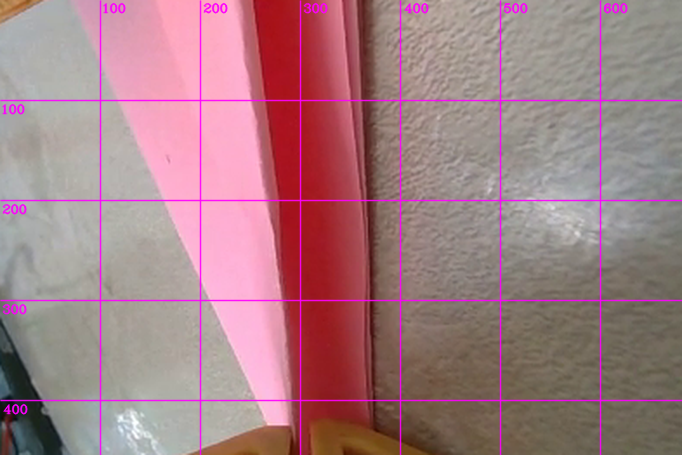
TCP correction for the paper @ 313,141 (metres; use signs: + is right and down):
(0.001, -0.044)
